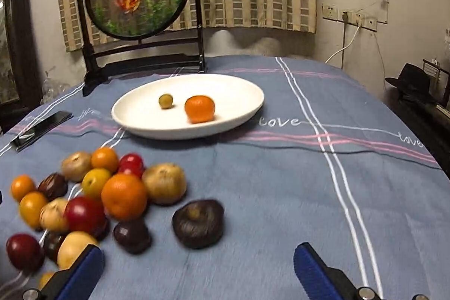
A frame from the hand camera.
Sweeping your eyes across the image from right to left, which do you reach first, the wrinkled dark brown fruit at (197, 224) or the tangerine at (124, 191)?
the wrinkled dark brown fruit
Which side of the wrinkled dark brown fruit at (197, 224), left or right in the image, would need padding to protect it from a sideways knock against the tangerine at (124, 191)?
left
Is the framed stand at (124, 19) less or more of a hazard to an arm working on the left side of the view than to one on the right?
more
